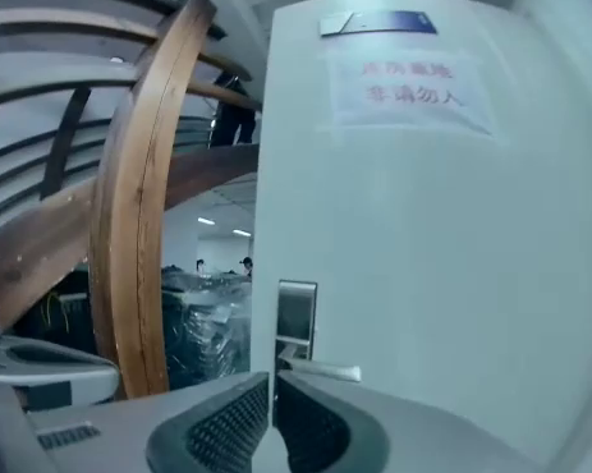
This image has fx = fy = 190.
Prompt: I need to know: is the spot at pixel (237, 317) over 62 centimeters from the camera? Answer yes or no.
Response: Yes.

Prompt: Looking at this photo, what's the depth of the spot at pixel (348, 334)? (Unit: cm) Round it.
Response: About 27 centimeters.

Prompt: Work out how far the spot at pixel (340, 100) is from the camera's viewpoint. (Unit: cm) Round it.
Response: About 34 centimeters.

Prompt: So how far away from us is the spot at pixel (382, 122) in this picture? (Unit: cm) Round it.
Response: About 31 centimeters.

